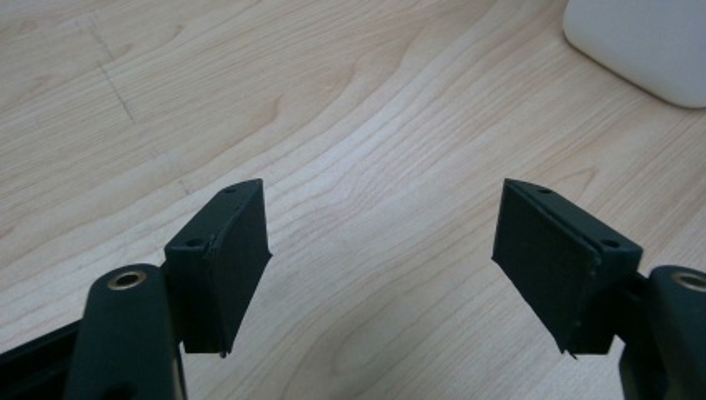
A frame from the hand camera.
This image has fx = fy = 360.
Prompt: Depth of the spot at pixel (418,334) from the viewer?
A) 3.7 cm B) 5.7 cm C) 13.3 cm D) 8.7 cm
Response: C

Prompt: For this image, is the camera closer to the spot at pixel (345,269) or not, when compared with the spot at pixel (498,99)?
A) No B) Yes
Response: B

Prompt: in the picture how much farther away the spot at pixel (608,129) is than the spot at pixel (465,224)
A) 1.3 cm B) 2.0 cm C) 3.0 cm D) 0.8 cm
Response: C

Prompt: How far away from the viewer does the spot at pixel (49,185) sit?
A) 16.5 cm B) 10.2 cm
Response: A

